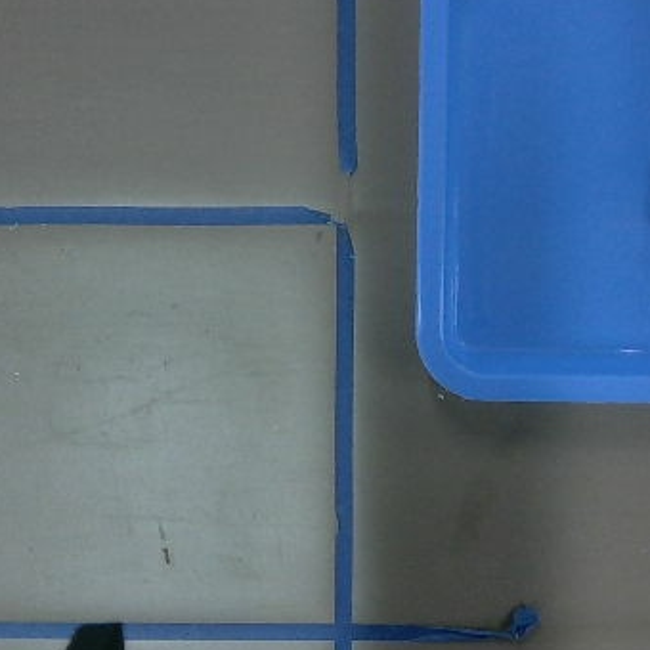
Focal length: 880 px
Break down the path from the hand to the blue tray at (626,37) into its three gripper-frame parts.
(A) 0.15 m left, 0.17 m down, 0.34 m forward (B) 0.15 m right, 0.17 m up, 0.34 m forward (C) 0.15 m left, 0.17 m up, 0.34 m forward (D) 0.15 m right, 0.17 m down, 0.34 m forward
(B) 0.15 m right, 0.17 m up, 0.34 m forward
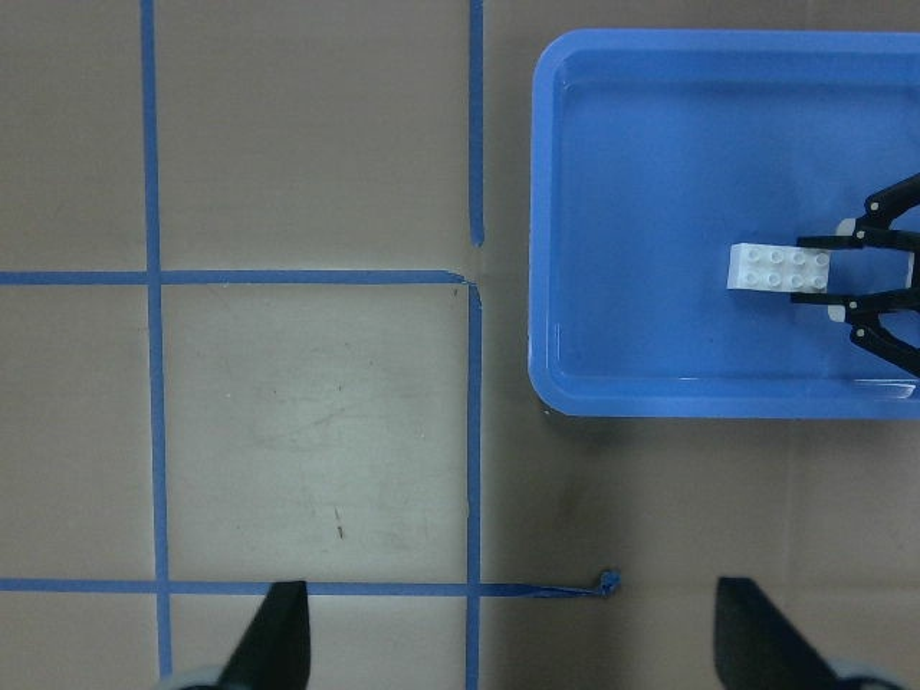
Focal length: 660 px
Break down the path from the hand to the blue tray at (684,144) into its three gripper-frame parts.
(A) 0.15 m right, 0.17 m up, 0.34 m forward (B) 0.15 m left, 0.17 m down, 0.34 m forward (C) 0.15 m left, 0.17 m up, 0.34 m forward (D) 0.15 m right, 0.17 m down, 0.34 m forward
(A) 0.15 m right, 0.17 m up, 0.34 m forward
